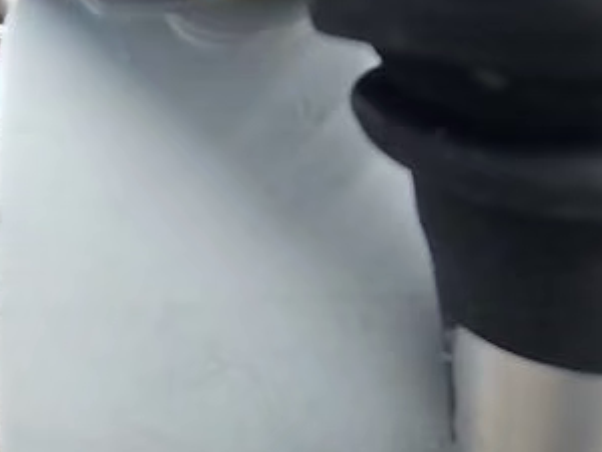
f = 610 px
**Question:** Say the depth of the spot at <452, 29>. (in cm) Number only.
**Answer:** 5.3

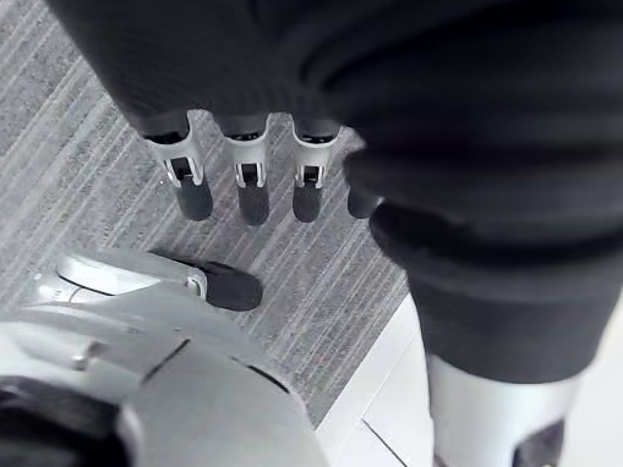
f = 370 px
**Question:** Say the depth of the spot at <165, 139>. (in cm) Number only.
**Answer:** 14.5

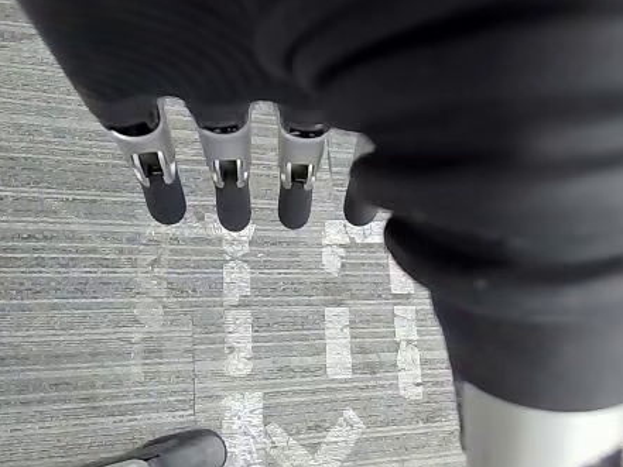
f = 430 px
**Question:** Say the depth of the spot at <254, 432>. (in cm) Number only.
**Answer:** 58.2

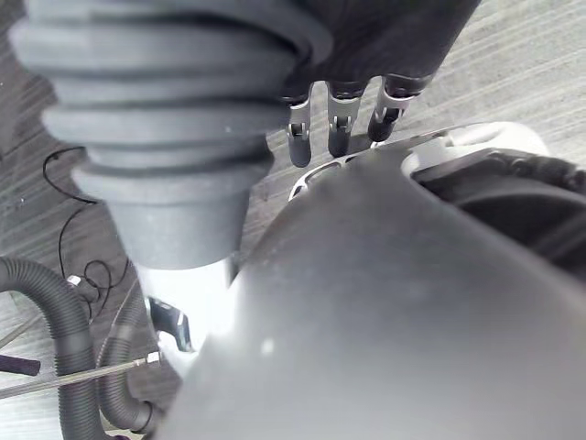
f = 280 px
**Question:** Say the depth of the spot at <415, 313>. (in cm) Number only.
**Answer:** 5.3

